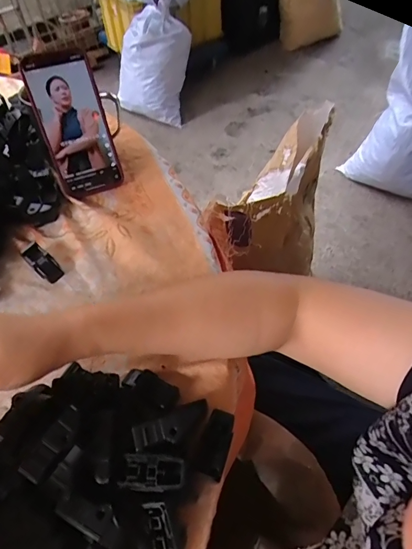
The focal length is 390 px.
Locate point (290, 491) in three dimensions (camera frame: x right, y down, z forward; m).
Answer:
(0.114, 0.293, 0.531)

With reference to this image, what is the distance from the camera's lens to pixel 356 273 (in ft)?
4.358

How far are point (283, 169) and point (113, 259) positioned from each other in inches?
20.49

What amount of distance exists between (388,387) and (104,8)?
1.519 metres

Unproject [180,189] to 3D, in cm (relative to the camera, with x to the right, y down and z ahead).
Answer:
(-3.2, -10.6, 48.7)

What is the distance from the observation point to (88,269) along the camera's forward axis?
0.417m

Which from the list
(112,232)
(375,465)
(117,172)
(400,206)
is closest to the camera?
(375,465)

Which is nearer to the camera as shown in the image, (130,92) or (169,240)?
(169,240)

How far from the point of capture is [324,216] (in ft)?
4.459

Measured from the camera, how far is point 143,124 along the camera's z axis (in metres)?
1.452

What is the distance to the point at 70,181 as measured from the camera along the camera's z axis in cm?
46.9

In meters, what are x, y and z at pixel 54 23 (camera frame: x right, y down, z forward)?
(-0.604, -1.001, 1.564)

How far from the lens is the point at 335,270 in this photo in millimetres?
1306

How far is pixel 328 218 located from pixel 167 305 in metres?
1.169

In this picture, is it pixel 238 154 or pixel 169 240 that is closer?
pixel 169 240

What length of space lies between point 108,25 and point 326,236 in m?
1.057

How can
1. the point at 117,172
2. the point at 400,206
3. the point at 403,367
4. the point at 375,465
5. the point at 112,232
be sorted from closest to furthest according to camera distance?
the point at 403,367 < the point at 375,465 < the point at 112,232 < the point at 117,172 < the point at 400,206

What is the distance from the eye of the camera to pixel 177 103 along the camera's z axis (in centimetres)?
136.1

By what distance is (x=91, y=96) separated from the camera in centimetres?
44.4

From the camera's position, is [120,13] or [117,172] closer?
[117,172]

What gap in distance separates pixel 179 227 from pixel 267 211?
11.41 inches

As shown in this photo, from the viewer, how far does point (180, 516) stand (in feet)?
0.907

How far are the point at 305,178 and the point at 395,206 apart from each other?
84.0 centimetres
